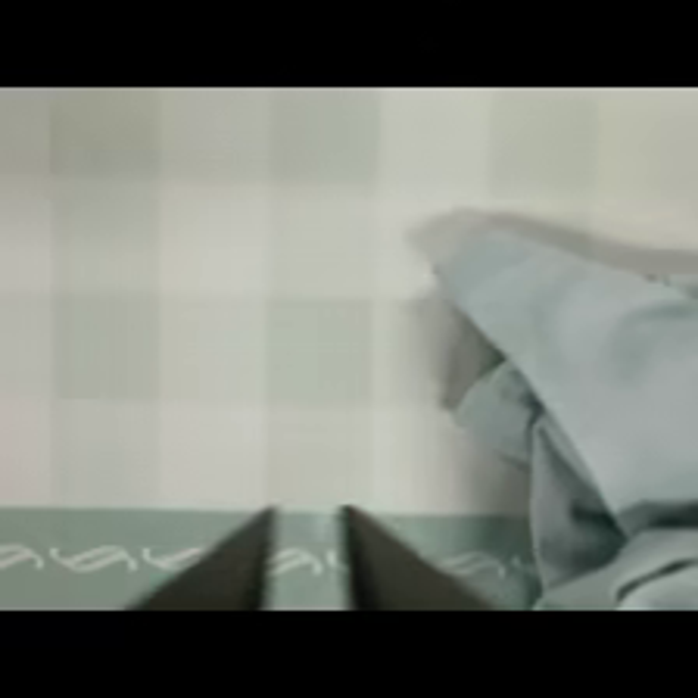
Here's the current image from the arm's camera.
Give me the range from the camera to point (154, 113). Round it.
26 centimetres
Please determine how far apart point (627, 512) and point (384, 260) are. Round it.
13 centimetres
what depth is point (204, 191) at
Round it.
27 centimetres
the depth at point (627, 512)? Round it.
27 centimetres
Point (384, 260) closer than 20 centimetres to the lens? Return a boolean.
False
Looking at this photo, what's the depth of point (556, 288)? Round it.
27 centimetres
